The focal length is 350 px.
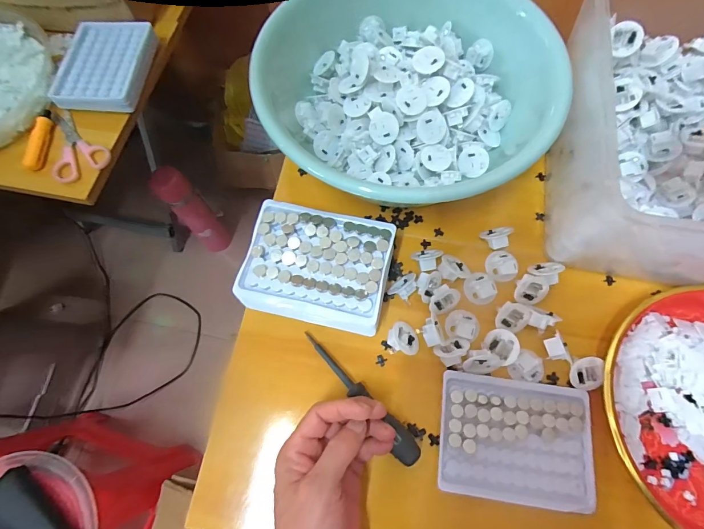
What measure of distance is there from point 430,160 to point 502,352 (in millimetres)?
207

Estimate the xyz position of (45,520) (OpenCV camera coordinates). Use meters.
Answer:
(-0.380, 0.318, 0.439)

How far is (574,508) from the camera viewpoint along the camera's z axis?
11.38 inches

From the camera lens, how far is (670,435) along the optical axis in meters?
0.308

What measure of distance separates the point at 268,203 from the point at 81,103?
270mm

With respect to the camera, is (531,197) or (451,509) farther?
(531,197)

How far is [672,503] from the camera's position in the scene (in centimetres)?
29.2

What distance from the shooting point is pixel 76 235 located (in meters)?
0.764

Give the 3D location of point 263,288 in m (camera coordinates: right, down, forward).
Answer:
(-0.079, 0.022, 0.315)

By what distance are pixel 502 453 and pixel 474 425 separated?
0.111 ft

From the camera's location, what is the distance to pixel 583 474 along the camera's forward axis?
295 millimetres

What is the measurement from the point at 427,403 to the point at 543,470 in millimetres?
108

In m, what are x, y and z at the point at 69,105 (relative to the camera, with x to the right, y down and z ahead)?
(-0.329, -0.185, 0.411)

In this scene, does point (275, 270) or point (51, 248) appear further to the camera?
point (51, 248)

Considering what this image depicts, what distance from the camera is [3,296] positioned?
22.53 inches

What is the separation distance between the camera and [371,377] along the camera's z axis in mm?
334

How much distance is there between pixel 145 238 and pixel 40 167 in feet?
1.645

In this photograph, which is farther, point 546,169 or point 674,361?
point 546,169

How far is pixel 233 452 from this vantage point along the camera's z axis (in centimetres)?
32.0

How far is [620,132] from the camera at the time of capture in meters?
0.354

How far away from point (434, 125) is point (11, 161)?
0.489 metres

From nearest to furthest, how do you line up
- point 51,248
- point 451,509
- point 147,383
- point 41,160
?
point 451,509 → point 41,160 → point 51,248 → point 147,383

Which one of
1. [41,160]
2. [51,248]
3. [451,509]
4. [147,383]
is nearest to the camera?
[451,509]
